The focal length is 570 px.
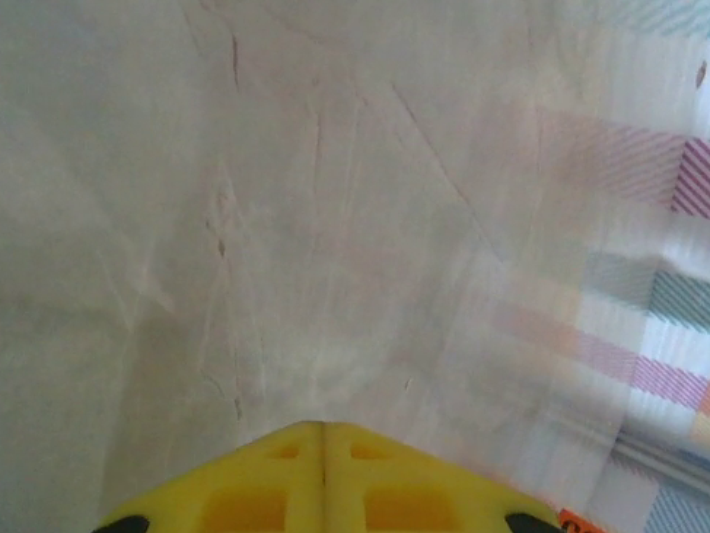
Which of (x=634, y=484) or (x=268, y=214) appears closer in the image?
(x=268, y=214)

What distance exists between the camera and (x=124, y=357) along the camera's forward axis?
0.249ft

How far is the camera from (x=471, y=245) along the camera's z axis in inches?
6.49

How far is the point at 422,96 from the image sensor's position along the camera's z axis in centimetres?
11.6

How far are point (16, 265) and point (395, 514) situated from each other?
0.054m

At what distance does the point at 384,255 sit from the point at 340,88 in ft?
0.139

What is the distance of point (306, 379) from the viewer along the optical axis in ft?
0.381

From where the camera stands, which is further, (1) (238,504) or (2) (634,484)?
(2) (634,484)

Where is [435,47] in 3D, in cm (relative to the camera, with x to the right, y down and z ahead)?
(1.6, -4.4, 11.4)

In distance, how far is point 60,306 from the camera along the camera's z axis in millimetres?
65

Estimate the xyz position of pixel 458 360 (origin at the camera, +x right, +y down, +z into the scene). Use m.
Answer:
(0.033, 0.030, 0.189)

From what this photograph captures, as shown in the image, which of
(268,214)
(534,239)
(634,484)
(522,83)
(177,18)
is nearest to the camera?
(177,18)

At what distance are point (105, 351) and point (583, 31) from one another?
0.177 meters

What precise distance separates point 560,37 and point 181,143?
13.8 centimetres

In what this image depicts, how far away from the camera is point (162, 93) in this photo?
67 mm

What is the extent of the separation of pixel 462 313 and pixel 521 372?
10.2 centimetres

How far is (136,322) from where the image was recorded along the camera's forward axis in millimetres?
75

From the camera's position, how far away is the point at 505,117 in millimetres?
155

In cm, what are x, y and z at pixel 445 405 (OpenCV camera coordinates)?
(2.9, 4.6, 19.3)

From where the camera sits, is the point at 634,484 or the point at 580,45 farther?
the point at 634,484

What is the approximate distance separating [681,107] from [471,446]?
0.969ft

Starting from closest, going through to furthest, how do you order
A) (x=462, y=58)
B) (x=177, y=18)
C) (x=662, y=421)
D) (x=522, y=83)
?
(x=177, y=18), (x=462, y=58), (x=522, y=83), (x=662, y=421)

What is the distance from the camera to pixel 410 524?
74mm
